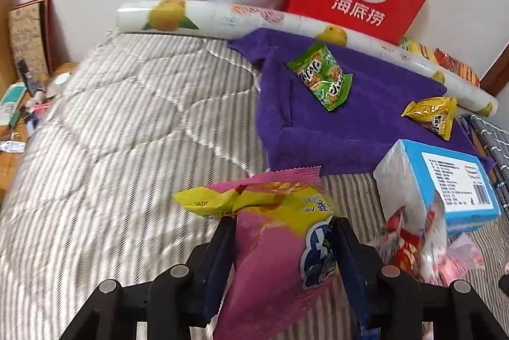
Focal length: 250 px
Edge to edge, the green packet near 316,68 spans five centimetres.
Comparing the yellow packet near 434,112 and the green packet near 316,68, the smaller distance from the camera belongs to the green packet.
